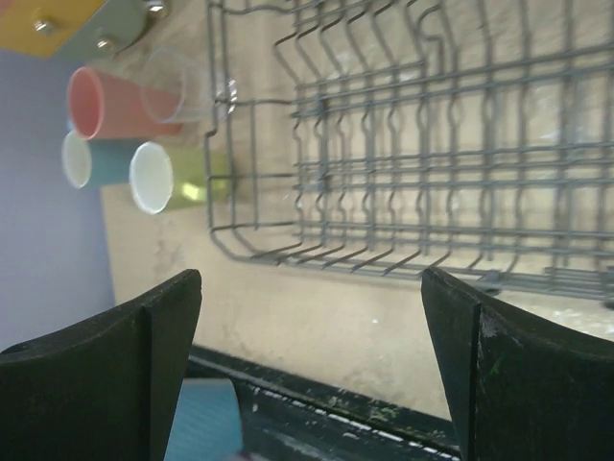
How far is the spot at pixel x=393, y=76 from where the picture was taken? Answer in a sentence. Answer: In this image, the depth of the spot at pixel x=393, y=76 is roughly 0.375m.
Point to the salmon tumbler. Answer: x=91, y=101
